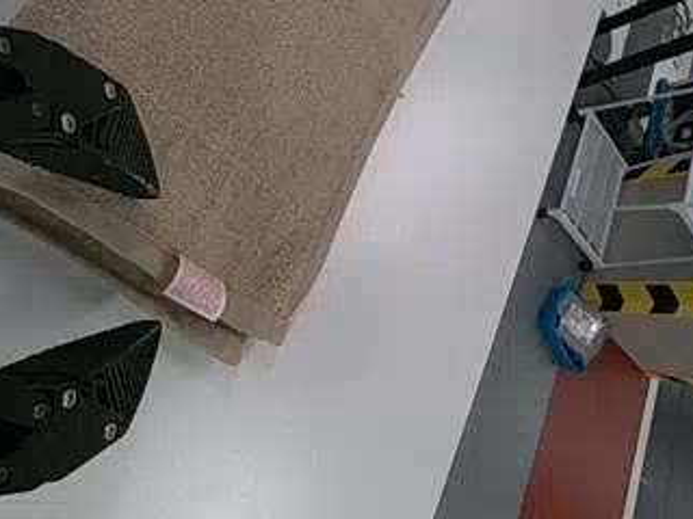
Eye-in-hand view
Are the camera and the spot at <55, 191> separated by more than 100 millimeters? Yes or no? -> yes
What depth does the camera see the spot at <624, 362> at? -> 231.5 centimeters
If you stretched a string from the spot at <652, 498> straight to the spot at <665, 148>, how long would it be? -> 176.3 centimeters
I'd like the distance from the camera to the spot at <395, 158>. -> 30.6 centimeters
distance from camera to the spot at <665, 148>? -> 220.7 centimeters
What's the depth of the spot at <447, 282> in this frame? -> 33.1 centimeters
